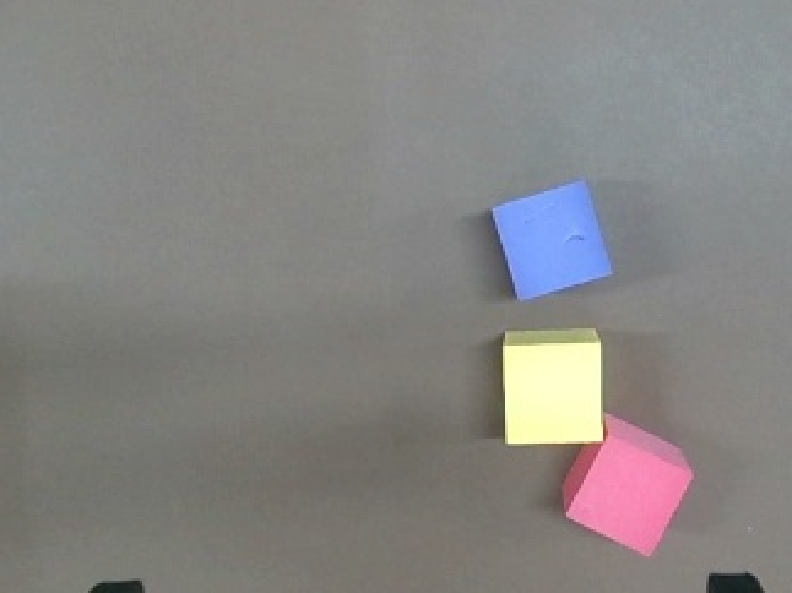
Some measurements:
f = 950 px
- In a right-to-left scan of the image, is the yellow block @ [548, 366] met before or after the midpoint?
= before
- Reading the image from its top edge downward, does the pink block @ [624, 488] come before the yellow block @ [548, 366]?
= no
